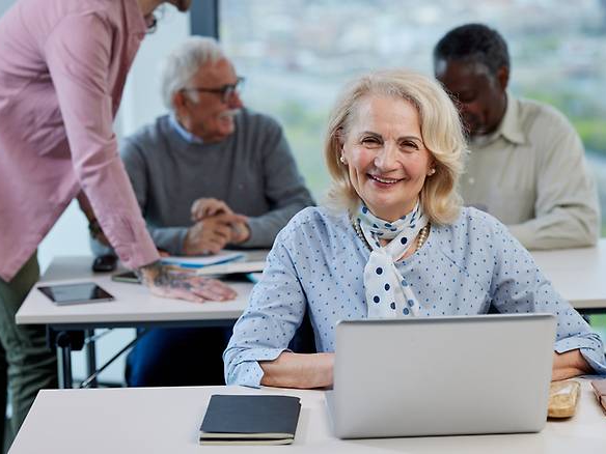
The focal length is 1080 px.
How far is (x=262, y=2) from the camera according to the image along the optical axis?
4.27m

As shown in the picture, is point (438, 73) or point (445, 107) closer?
point (445, 107)

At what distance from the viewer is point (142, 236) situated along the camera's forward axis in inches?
110

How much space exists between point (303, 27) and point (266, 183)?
95 centimetres

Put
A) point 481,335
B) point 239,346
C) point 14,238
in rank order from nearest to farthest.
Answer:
point 481,335, point 239,346, point 14,238

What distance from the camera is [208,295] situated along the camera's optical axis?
2.75 m

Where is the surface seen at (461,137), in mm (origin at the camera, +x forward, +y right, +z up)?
(2196, 321, 182)

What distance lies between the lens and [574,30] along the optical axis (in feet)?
13.9

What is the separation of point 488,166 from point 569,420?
5.50ft

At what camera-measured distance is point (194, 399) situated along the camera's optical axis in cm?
194

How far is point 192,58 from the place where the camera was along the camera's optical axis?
3490 mm

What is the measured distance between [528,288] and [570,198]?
3.71 ft

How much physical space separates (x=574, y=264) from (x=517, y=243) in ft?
2.78

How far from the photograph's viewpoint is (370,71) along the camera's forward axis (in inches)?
87.4

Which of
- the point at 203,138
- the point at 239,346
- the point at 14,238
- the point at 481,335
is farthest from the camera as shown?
the point at 203,138

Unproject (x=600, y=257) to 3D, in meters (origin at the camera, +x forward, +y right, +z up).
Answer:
(3.11, 0.85, -0.09)

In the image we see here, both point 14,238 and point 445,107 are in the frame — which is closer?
point 445,107

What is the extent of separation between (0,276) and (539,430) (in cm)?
163

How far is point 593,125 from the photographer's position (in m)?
4.32

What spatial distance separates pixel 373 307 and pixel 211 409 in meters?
0.44

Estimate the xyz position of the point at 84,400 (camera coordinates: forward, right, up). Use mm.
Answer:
(1930, -390, -310)

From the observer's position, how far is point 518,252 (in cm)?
222

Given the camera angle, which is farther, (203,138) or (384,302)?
(203,138)
